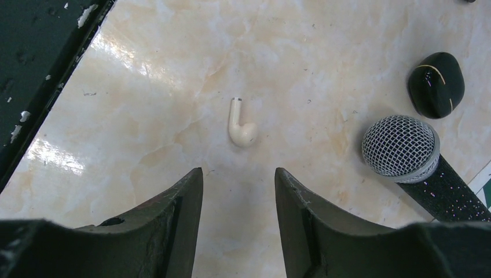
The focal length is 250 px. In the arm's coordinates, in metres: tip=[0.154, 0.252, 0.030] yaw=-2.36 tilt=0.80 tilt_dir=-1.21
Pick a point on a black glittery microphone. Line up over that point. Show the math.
Black glittery microphone: pixel (403, 156)
Spot straight below the gripper: (226, 166)
Gap right in the picture: about 0.112 m
Gap up in the picture: about 0.007 m
Picture right, in the arm's axes = (cos(yaw), sin(yaw)) = (cos(-2.36), sin(-2.36)) = (-0.710, -0.704)
Picture up, in the arm's axes = (-sin(yaw), cos(yaw)) = (0.704, -0.710)
Move = gap right * picture right + gap up * picture up = 0.112 * (-0.710, -0.704) + 0.007 * (0.704, -0.710) = (-0.075, -0.084) m
Goal = tip + move = (0.154, 0.252) + (-0.075, -0.084) = (0.079, 0.168) m
Length of the move = sqrt((-0.075)^2 + (-0.084)^2) = 0.113 m
Lined up already (within 0.02 m)? 0.113 >= 0.02, so no
